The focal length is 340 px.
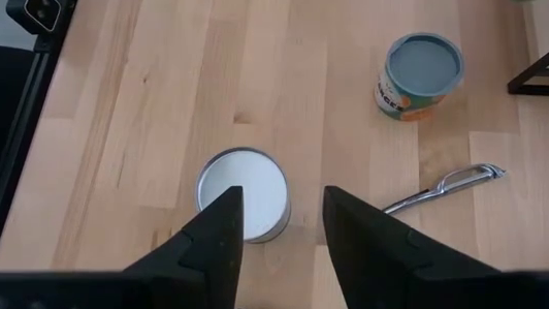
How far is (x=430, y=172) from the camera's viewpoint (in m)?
0.333

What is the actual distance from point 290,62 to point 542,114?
254mm

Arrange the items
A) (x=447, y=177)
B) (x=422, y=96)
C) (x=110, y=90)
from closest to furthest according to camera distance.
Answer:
(x=422, y=96)
(x=447, y=177)
(x=110, y=90)

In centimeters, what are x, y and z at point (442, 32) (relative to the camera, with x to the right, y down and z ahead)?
(18.3, -13.3, 37.7)

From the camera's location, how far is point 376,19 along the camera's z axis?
0.386 m

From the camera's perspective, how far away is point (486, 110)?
1.143ft

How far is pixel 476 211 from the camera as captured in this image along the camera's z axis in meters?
0.321

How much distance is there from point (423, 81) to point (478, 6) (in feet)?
0.512

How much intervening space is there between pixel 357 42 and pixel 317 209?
0.626 ft

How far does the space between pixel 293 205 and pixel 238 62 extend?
172 millimetres

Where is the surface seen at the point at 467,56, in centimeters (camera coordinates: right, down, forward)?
(20.4, -10.4, 36.7)

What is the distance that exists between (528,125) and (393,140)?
0.129 m

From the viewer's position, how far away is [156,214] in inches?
13.12

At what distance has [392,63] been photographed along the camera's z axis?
1.017 ft

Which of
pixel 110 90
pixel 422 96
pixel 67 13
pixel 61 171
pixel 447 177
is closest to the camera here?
pixel 422 96

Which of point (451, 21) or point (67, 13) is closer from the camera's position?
point (451, 21)

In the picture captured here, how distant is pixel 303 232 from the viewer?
1.057 ft

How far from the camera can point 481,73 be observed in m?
0.360

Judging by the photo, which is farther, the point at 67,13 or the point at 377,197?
the point at 67,13

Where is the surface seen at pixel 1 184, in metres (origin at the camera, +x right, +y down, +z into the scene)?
(-0.302, 0.033, 0.347)

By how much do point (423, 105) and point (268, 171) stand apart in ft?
0.547

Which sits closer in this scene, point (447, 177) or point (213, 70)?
point (447, 177)

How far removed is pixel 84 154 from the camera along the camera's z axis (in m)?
0.357
